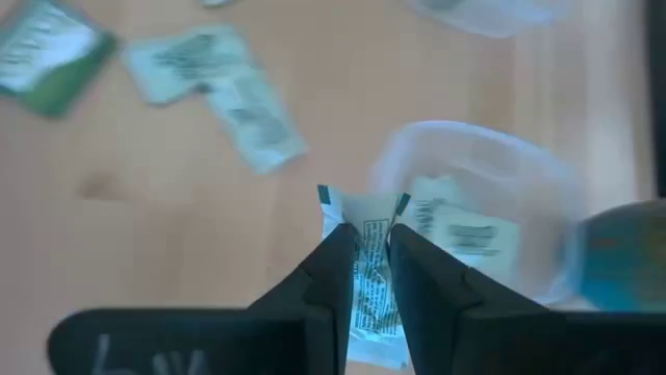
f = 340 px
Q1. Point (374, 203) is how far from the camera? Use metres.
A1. About 0.110 m.

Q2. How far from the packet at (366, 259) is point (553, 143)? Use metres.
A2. Estimated: 0.275 m.

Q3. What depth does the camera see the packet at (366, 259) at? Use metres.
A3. 0.104 m, roughly.

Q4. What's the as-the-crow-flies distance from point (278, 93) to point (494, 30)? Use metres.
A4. Best guess: 0.203 m.

